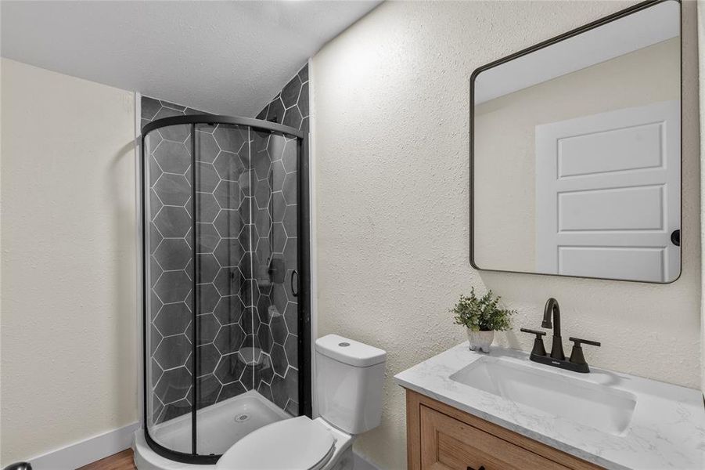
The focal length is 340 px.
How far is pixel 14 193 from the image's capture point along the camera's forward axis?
188 centimetres

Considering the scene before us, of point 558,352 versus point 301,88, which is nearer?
point 558,352

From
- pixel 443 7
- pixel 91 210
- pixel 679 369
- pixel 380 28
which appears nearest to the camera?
pixel 679 369

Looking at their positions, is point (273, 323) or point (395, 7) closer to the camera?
point (395, 7)

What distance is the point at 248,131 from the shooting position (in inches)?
72.8

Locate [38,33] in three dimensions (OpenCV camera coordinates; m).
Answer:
(-1.54, -0.99, 1.69)

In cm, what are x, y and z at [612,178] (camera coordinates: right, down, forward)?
(79, -17, 105)

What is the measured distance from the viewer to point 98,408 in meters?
2.13

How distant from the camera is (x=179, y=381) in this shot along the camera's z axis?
188 cm

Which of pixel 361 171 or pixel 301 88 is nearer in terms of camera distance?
pixel 361 171

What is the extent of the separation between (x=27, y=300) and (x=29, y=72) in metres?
1.27

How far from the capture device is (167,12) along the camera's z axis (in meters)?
1.67

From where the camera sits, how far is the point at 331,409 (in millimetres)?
1594

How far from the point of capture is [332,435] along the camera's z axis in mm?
1525

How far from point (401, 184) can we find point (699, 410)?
3.92 ft

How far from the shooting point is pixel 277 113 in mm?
2439

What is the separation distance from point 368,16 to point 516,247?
1394mm

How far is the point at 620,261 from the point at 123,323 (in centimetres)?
262

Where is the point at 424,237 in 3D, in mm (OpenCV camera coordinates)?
(320, 12, 1530)

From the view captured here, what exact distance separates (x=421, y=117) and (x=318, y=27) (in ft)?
2.76

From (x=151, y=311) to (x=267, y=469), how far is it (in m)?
1.23

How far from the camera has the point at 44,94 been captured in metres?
1.96

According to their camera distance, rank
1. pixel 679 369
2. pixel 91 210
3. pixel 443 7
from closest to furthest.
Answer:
pixel 679 369, pixel 443 7, pixel 91 210
